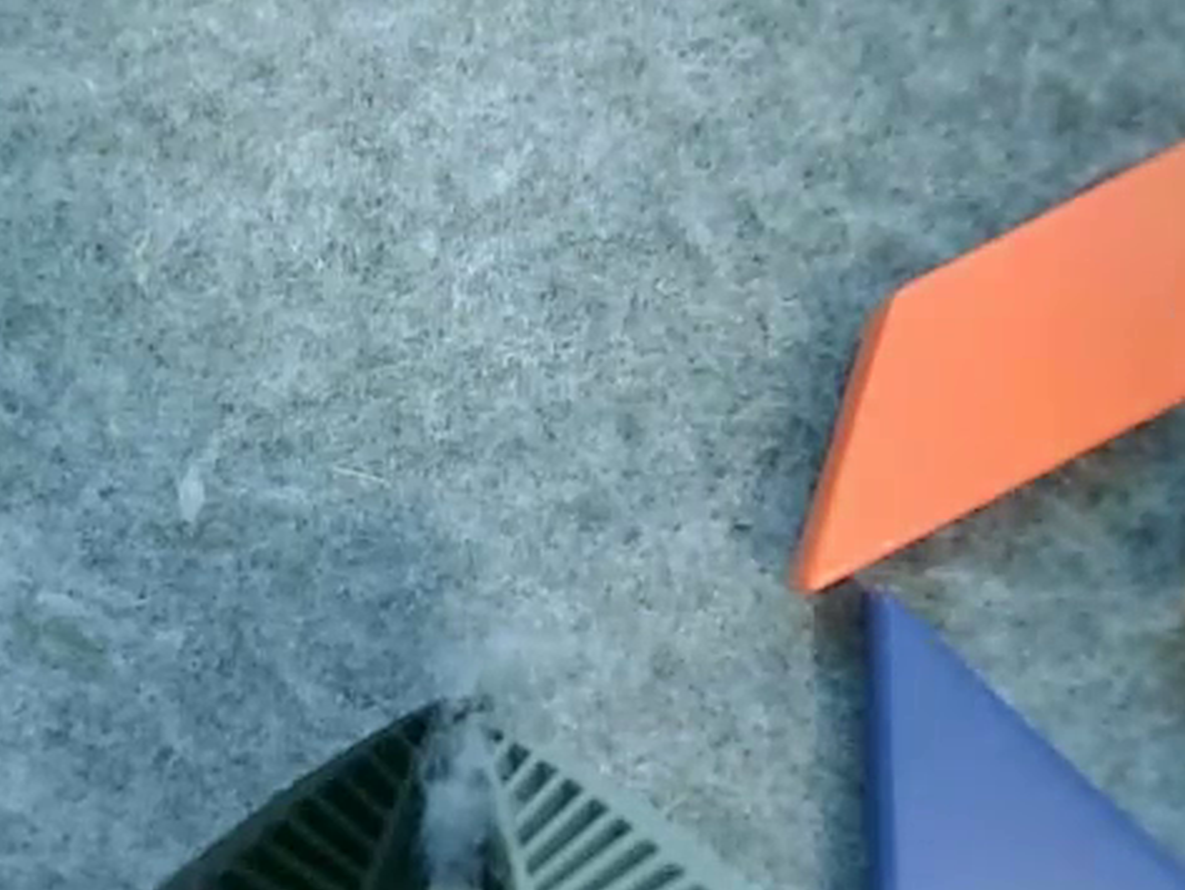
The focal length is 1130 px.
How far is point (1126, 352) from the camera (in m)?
0.120
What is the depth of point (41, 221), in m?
0.140
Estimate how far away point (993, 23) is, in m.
0.134
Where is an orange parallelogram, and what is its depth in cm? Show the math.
Position in the image: (1076, 327)
Endpoints: (985, 243), (1091, 448)
Size in pixels = sqrt((1091 - 985)^2 + (448 - 243)^2) = 231 px
Actual size: about 2.4 cm
Distance = focal length * actual size / size in pixels = 1130 * 2.4 / 231 = 11.7 cm
